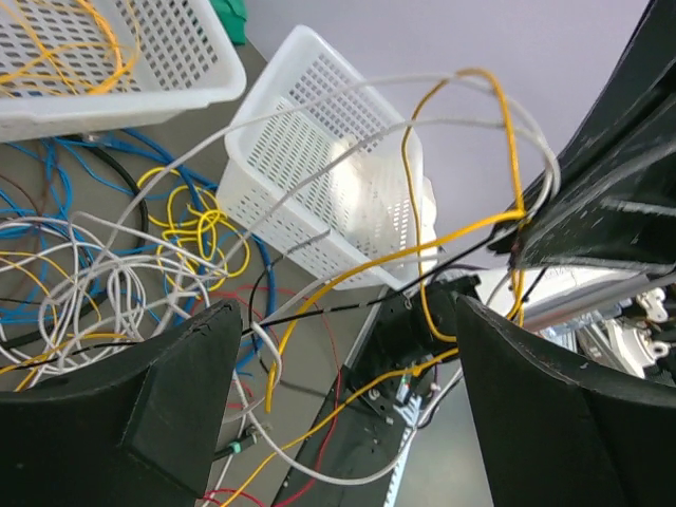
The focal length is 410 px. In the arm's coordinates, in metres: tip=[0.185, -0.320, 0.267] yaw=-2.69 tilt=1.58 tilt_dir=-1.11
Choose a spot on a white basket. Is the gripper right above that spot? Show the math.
White basket: at (188, 68)
Spot straight below the gripper: (118, 452)
Gap right in the picture ≈ -0.081 m, after correcting for the viewing angle (in raw pixels, the point is right of the landing spot)
Gap up in the picture ≈ 0.334 m
Picture right, in the arm's axes = (cos(yaw), sin(yaw)) = (cos(-2.69), sin(-2.69)) = (-0.900, -0.436)
Picture up, in the arm's axes = (-sin(yaw), cos(yaw)) = (0.436, -0.900)
Move = gap right * picture right + gap up * picture up = -0.081 * (-0.900, -0.436) + 0.334 * (0.436, -0.900) = (0.219, -0.265) m
New position = tip + move = (0.185, -0.320) + (0.219, -0.265) = (0.404, -0.585) m
Length of the move = sqrt(0.219^2 + (-0.265)^2) = 0.344 m
Lined up (within 0.02 m)? 0.344 >= 0.02, so no
